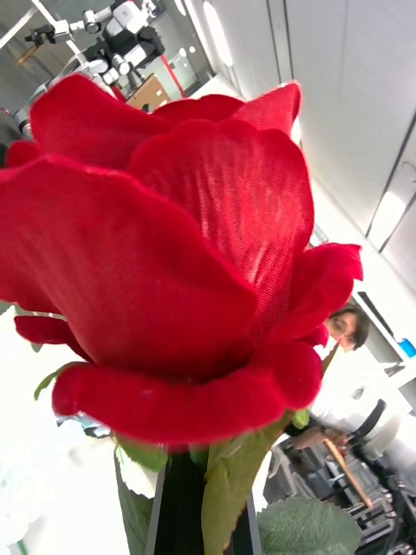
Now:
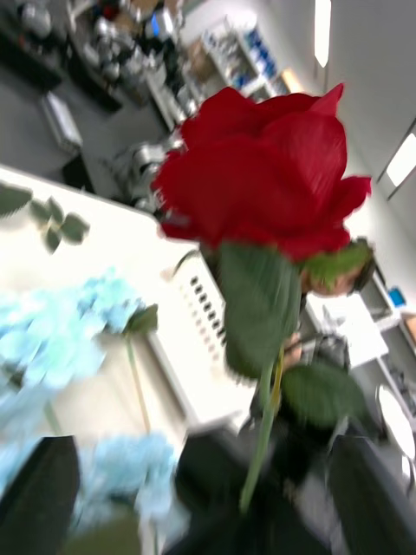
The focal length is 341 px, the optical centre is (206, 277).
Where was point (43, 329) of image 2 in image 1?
[14, 448]
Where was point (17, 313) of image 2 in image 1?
out of view
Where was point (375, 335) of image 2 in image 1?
[393, 391]
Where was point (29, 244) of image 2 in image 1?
[13, 347]
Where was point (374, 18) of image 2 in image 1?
[335, 99]
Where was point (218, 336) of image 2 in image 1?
hidden
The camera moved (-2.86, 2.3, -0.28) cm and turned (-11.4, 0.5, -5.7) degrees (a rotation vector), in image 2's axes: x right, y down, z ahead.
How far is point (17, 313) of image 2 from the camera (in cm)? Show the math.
Same point in image 1: out of view, so can't triangulate
Estimated depth ≈ 33.2 cm
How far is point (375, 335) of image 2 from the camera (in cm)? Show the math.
Same point in image 1: (393, 391)
Lens distortion: small
Corrected for the turn = (393, 391) rotated by (11.4, -0.5, 5.7) degrees = (372, 336)
Parallax in x = 372 − 375 = -3 px, too small to triangulate
Estimated depth ≈ 297.6 cm
